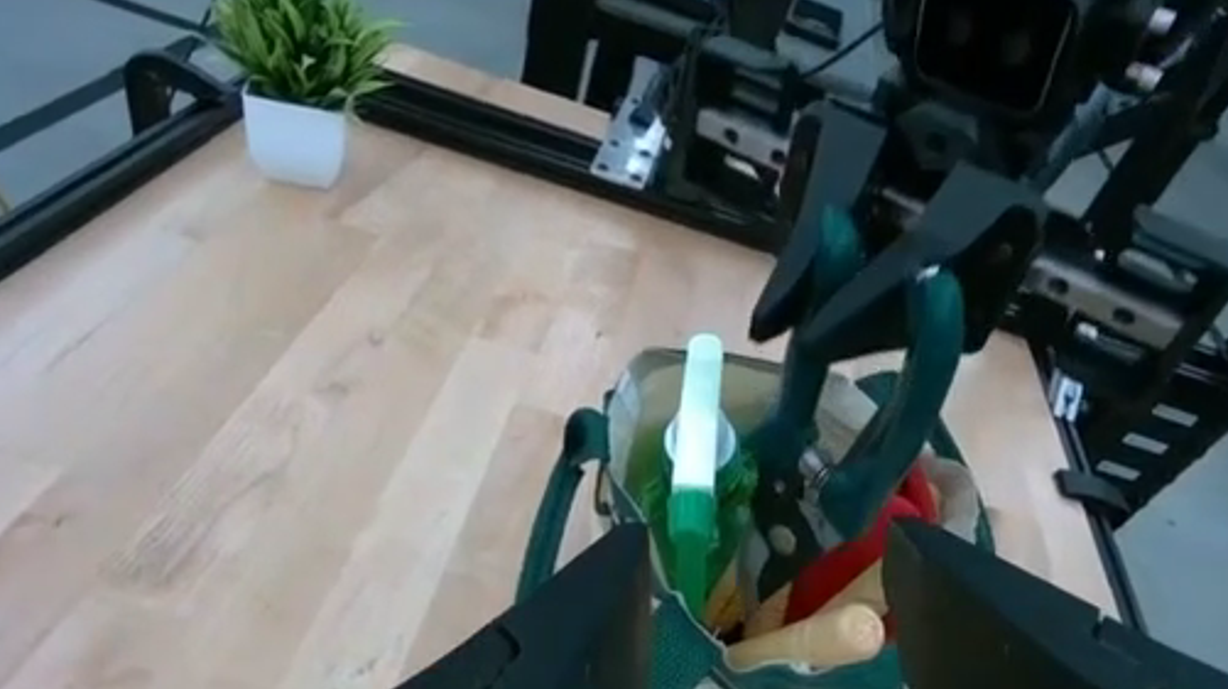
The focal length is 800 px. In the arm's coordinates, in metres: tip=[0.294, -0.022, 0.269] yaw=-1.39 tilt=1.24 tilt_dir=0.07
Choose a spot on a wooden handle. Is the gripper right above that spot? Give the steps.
Wooden handle: at (827, 633)
Going straight down, the gripper lands: below the picture
Error right in the picture ≈ 0.071 m
Error up in the picture ≈ 0.075 m
Picture right, in the arm's axes = (cos(yaw), sin(yaw)) = (cos(-1.39), sin(-1.39)) = (0.180, -0.984)
Picture up, in the arm's axes = (-sin(yaw), cos(yaw)) = (0.984, 0.180)
Move = error right * picture right + error up * picture up = 0.071 * (0.180, -0.984) + 0.075 * (0.984, 0.180) = (0.087, -0.056) m
New position = tip + move = (0.294, -0.022) + (0.087, -0.056) = (0.381, -0.078) m
Distance to move = sqrt(0.087^2 + (-0.056)^2) = 0.103 m
Lined up (within 0.02 m)? 0.103 >= 0.02, so no
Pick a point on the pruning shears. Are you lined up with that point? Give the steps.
Pruning shears: at (932, 361)
Going straight down, the gripper lands: below the picture
Error right in the picture ≈ 0.062 m
Error up in the picture ≈ 0.095 m
Picture right, in the arm's axes = (cos(yaw), sin(yaw)) = (cos(-1.39), sin(-1.39)) = (0.180, -0.984)
Picture up, in the arm's axes = (-sin(yaw), cos(yaw)) = (0.984, 0.180)
Move = error right * picture right + error up * picture up = 0.062 * (0.180, -0.984) + 0.095 * (0.984, 0.180) = (0.105, -0.044) m
New position = tip + move = (0.294, -0.022) + (0.105, -0.044) = (0.399, -0.066) m
Distance to move = sqrt(0.105^2 + (-0.044)^2) = 0.114 m
Lined up (within 0.02 m)? 0.114 >= 0.02, so no
